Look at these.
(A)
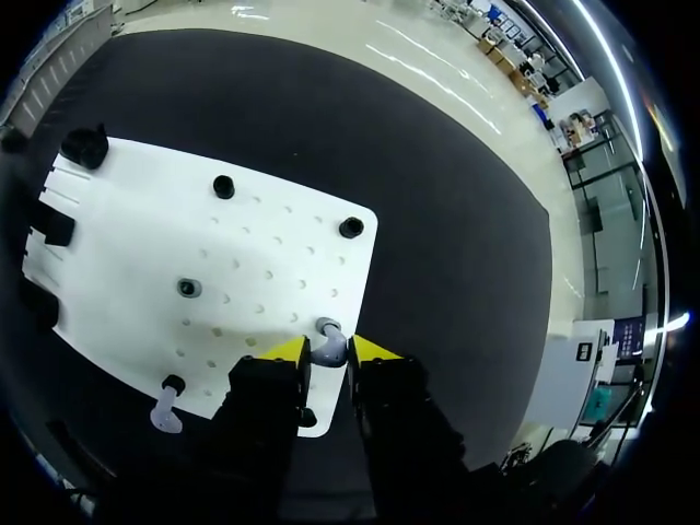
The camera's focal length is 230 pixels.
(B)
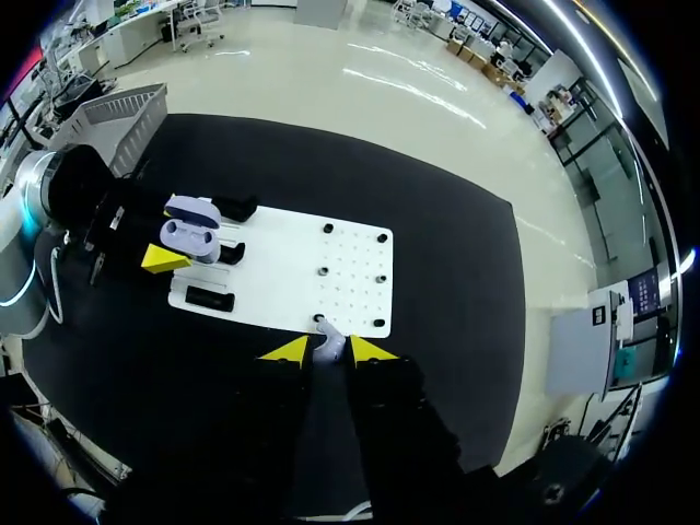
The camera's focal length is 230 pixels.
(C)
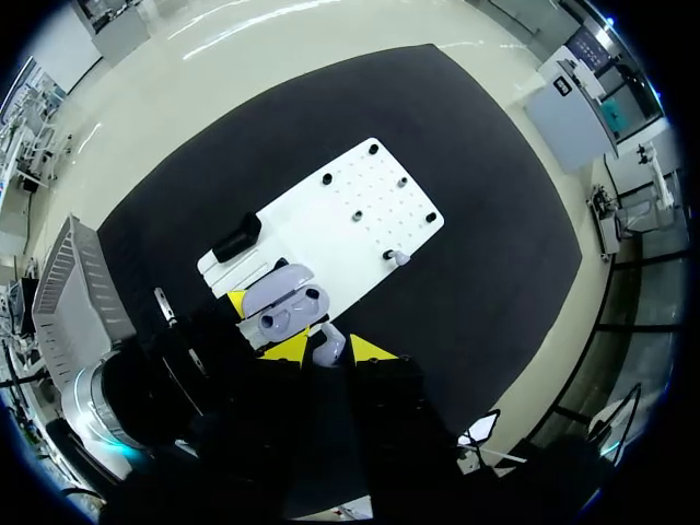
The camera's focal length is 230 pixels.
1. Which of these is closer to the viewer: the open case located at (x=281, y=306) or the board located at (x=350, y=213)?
the open case
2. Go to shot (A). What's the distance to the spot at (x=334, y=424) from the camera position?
5.0 in
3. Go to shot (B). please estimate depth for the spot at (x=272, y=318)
10.5 in
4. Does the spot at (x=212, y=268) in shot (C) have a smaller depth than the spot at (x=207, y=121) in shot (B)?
yes
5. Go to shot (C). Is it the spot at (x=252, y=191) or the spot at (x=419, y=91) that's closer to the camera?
the spot at (x=252, y=191)
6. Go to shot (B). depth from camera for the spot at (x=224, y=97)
14.9 in
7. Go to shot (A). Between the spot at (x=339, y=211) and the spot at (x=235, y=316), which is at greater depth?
the spot at (x=339, y=211)
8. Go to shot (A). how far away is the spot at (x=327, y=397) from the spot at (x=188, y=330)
3.7 in
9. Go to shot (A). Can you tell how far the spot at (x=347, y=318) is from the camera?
5.5 in
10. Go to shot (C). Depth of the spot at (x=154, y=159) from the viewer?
10.6 in
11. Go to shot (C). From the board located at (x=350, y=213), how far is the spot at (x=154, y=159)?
13.2 in
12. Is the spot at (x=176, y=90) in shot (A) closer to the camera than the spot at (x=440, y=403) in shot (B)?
yes
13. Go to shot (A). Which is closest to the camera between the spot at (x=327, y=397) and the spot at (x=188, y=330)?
the spot at (x=188, y=330)
